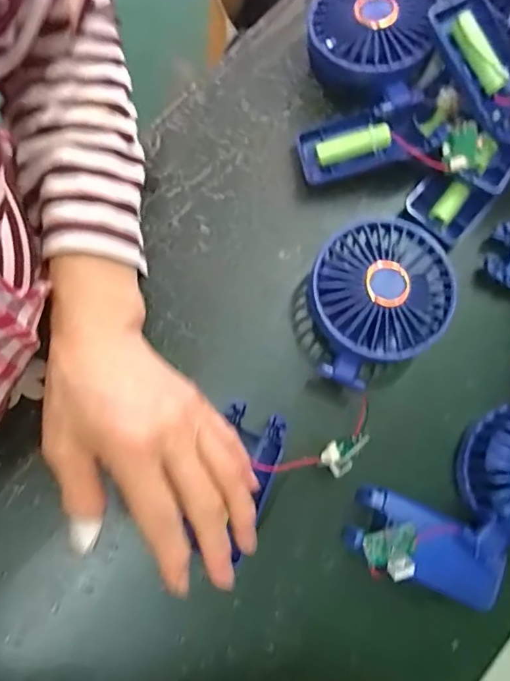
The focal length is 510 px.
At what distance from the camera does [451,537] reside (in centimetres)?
31.1

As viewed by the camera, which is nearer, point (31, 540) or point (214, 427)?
point (214, 427)

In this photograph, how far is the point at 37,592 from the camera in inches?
11.88

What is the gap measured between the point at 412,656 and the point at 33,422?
274mm

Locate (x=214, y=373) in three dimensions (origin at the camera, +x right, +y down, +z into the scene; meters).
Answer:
(-0.028, 0.022, 0.335)

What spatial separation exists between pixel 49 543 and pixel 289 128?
0.326 meters

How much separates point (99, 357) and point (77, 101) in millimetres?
140

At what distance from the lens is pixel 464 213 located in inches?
14.07

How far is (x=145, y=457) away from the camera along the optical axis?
239 mm

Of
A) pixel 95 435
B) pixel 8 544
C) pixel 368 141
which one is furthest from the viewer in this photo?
pixel 368 141

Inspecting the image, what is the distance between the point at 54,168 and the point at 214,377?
15.5 centimetres

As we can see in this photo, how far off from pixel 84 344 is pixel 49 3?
0.530 feet

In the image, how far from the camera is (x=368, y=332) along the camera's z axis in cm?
30.6

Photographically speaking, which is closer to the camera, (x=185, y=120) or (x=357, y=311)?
(x=357, y=311)

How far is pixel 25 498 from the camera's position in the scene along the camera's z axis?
1.026 feet

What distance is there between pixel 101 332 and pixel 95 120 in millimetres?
118

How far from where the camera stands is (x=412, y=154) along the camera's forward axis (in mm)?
342

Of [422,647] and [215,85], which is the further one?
[215,85]

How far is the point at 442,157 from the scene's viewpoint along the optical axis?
34.4cm

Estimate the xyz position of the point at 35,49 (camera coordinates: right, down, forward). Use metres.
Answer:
(-0.116, -0.152, 0.265)

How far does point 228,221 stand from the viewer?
14.16 inches

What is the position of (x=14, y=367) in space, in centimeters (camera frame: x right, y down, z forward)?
(-11.8, 1.3, 24.4)

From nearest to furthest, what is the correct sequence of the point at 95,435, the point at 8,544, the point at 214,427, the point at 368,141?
1. the point at 95,435
2. the point at 214,427
3. the point at 8,544
4. the point at 368,141
